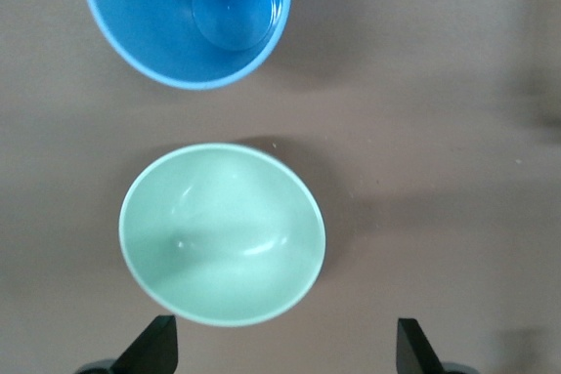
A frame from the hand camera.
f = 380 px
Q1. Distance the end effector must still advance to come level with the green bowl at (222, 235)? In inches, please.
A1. 5.5 in

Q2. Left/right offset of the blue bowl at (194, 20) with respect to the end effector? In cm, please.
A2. left 6.8 cm

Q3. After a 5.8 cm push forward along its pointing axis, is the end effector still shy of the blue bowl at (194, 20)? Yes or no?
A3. yes

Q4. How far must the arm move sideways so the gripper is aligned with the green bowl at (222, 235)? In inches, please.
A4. left 2.4 in

